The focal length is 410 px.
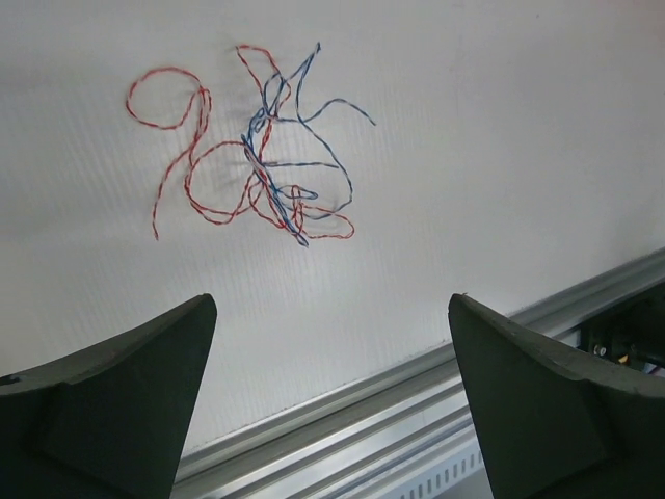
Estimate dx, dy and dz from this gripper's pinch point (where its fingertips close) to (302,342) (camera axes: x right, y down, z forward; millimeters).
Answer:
(-12, 44, 152)

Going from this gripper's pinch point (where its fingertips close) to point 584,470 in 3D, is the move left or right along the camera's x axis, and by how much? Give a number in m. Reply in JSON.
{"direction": "right", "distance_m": 0.047}

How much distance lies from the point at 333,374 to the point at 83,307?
181mm

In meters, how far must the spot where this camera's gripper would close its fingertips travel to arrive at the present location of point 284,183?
0.14

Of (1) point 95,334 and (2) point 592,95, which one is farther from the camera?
(2) point 592,95

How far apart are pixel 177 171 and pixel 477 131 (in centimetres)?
23.0

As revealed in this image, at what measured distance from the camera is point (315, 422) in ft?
1.08

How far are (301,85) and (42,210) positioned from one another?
0.537ft

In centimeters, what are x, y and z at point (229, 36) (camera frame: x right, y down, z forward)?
(-5.3, -12.9, 23.0)

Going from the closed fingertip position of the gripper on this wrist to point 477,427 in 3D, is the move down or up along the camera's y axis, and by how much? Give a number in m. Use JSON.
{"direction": "down", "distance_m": 0.033}

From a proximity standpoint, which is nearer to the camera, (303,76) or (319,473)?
(303,76)

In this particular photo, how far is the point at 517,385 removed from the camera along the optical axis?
0.09m

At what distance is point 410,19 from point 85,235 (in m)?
0.25

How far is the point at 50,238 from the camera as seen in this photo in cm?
21.9

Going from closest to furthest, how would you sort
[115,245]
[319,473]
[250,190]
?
[115,245]
[250,190]
[319,473]

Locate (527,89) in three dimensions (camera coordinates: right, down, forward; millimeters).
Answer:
(173, -143, 328)

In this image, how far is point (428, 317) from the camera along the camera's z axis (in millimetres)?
347

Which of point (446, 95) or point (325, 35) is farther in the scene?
point (446, 95)

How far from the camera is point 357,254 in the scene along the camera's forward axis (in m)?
0.30

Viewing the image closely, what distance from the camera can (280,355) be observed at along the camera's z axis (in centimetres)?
29.6

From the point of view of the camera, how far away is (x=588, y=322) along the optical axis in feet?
1.47

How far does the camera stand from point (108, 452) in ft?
0.27

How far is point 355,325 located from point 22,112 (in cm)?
24.5

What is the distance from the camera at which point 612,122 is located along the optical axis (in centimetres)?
38.0

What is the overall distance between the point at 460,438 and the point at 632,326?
10.17 inches

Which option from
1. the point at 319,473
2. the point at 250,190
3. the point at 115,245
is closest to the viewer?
the point at 115,245

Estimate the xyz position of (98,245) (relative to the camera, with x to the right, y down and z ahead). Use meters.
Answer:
(-0.126, -0.009, 0.230)
